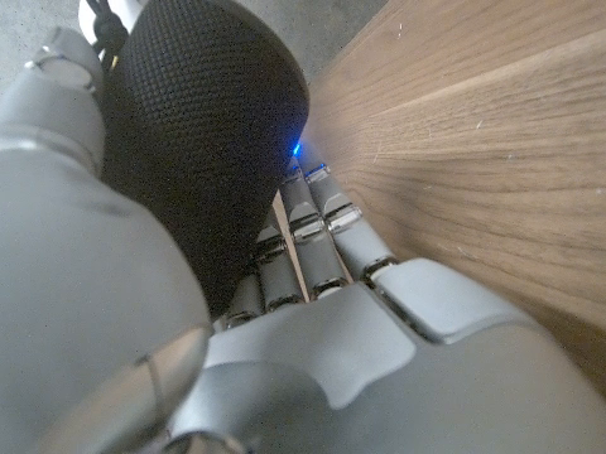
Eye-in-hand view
Q1. Does the point at (513,191) lie farther from the camera than the point at (580,140)? (Y/N)
A1. Y

Q2. Would you say the point at (397,168) lies more than 20 cm from where the camera is? (Y/N)
A2. Y

Q3. How far away from the viewer does the point at (438,78) sit? Roughly is fine.
A3. 21 cm

Q4. Need depth of the point at (557,270) from the camera. Roughly is fine.
A4. 13 cm

Q5. What depth would a depth sensor at the camera report for the point at (424,61)? Roughly is fine.
A5. 23 cm

